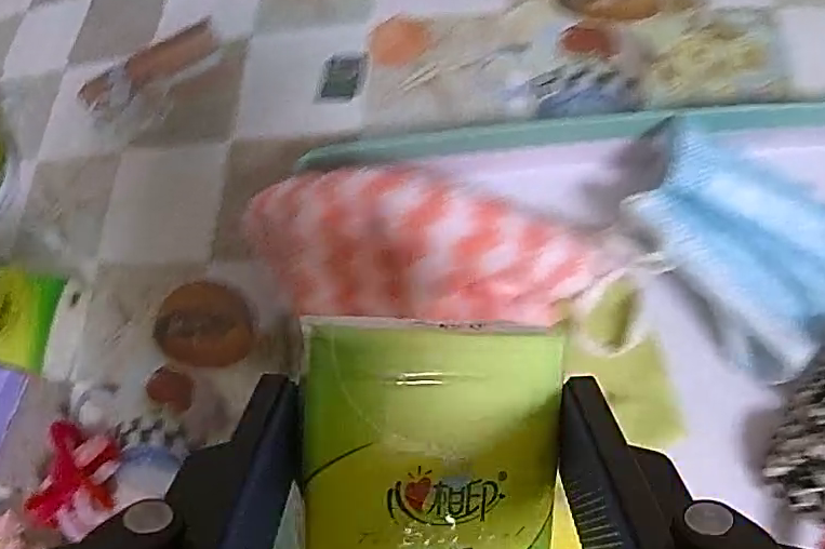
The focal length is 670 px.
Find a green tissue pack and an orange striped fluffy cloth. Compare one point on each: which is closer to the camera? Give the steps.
Green tissue pack: pixel (428, 456), depth ≈ 10.4 cm
Orange striped fluffy cloth: pixel (356, 241), depth ≈ 21.8 cm
Compare the depths: 10.4 < 21.8
Closer to the camera: green tissue pack
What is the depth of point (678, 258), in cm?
21.7
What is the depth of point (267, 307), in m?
0.275
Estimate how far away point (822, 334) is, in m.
0.210
